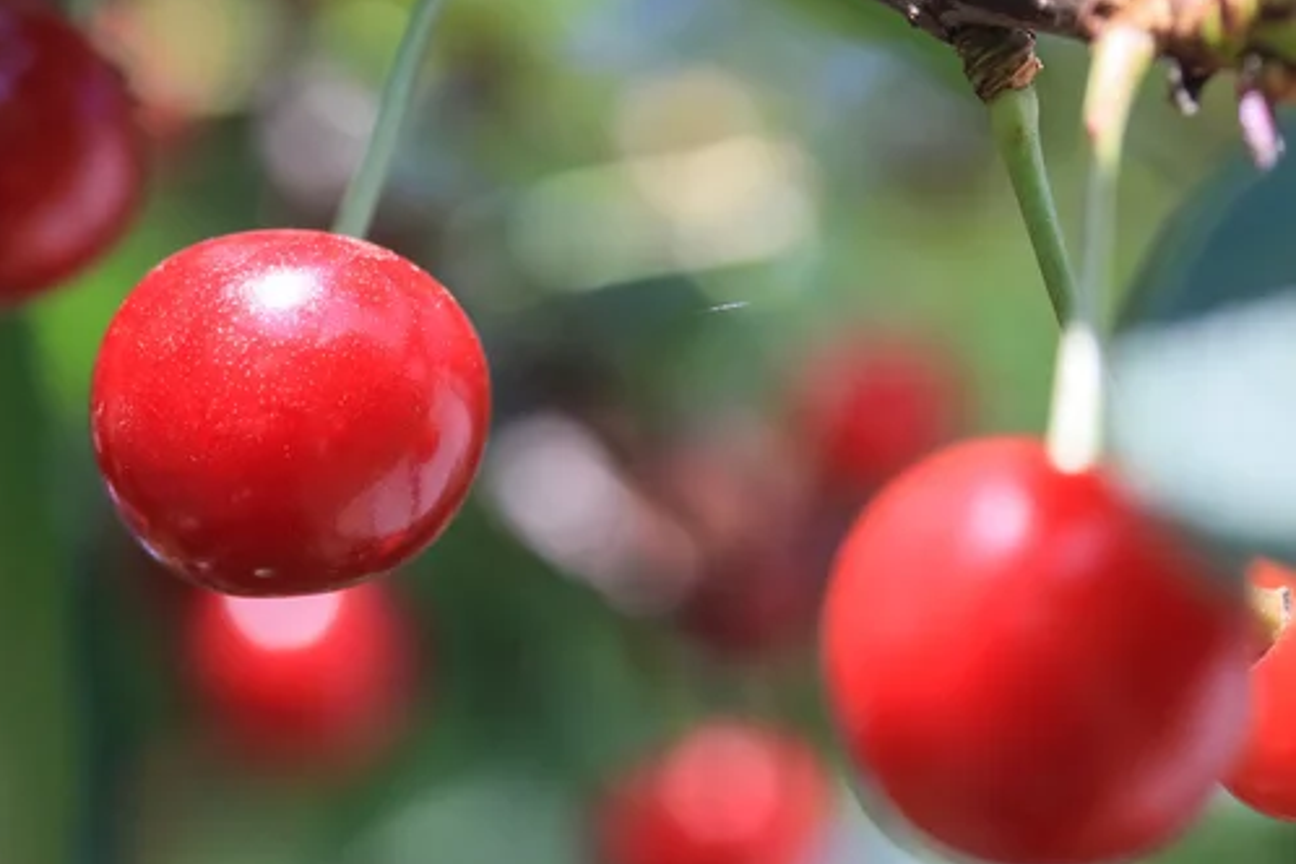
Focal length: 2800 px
The true width of the red cherry at 1031,662 is 0.019 metres.
The scene depth at the cherry stem at 1094,256 is 0.121 metres.
Measured from the camera, the red cherry at 1031,662 is 0.117 metres away.
